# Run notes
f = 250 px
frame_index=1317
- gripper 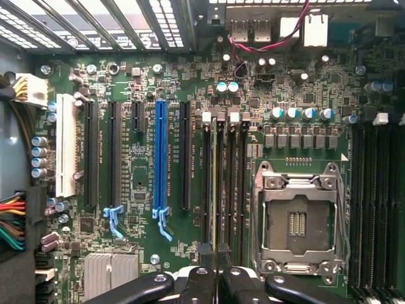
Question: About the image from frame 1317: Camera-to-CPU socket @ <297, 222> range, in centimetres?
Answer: The CPU socket @ <297, 222> sits about 21.0 cm away.

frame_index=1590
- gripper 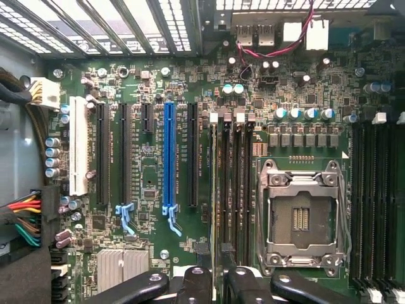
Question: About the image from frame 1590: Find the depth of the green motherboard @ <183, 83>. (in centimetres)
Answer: About 22.5 cm from the camera.

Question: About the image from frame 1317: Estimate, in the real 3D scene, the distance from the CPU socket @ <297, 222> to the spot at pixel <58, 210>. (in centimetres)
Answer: Straight line: 20.5 cm.

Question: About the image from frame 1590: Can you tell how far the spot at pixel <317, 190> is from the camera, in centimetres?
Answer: Maybe 21.3 cm.

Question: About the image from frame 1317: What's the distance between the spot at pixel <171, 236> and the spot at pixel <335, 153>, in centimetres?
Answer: Looks like 15.7 cm.

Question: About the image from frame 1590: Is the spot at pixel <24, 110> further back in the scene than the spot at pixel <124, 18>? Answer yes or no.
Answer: Yes.

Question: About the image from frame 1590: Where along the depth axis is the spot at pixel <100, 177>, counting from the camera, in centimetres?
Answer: Roughly 21.9 cm from the viewpoint.

